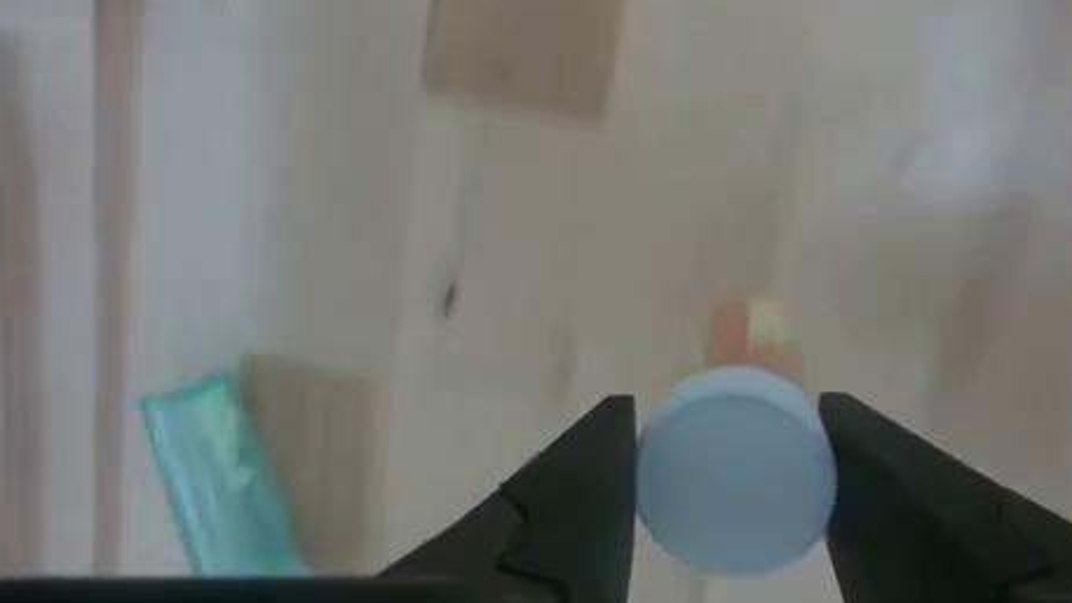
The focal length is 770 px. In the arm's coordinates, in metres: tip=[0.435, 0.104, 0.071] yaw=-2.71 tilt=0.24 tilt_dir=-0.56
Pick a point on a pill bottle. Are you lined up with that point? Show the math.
Pill bottle: at (728, 475)
Going straight down, the gripper lands at: (728, 426)
Gap right in the image ≈ 0.001 m
Gap up in the image ≈ -0.002 m
Image right, in the arm's axes = (cos(yaw), sin(yaw)) = (cos(-2.71), sin(-2.71)) = (-0.908, -0.418)
Image up, in the arm's axes = (-sin(yaw), cos(yaw)) = (0.418, -0.908)
Move = gap right × image right + gap up × image up = 0.001 × (-0.908, -0.418) + (-0.002) × (0.418, -0.908) = (-0.002, 0.001) m
Target = tip + move = (0.435, 0.104) + (-0.002, 0.001) = (0.433, 0.105) m
Length of the move = √((-0.002)² + 0.001²) = 0.002 m
Lined up (within 0.02 m)? 0.002 < 0.02, so yes
